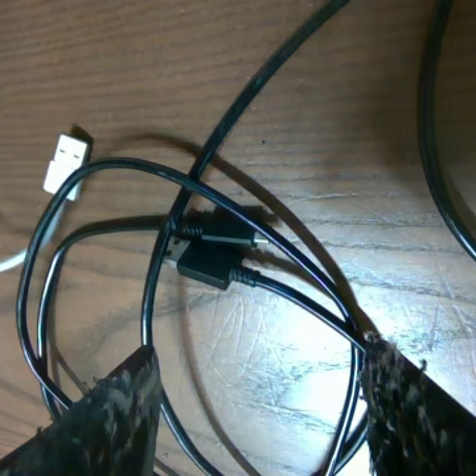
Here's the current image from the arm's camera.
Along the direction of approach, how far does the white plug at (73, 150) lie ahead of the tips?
0.106 meters

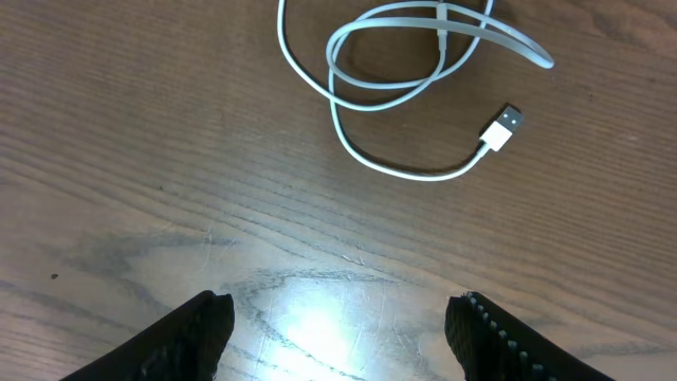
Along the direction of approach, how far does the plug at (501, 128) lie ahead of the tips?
0.133 meters

